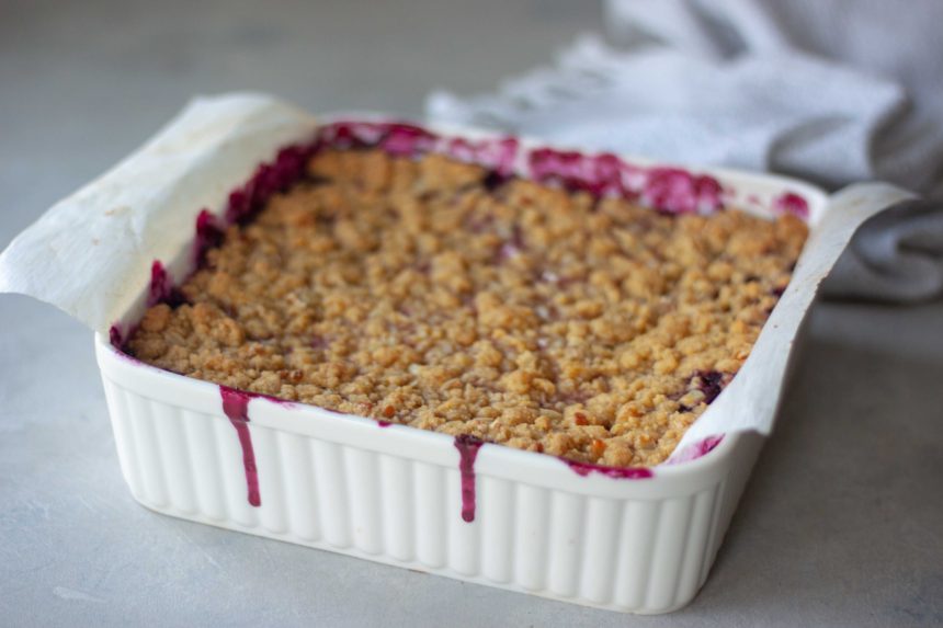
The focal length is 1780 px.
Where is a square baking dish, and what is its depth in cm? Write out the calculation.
Position in the image: (441, 471)
Edge pixels: (123, 455), (770, 417)
Apparent size = √((770 − 123)² + (455 − 417)²) = 648 px
Actual size ≈ 22.5 cm
Distance from the camera = focal length × actual size / apparent size = 1780 × 22.5 / 648 = 61.8 cm
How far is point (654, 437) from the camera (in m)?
0.621
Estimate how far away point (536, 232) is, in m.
0.757
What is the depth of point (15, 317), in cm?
78.5
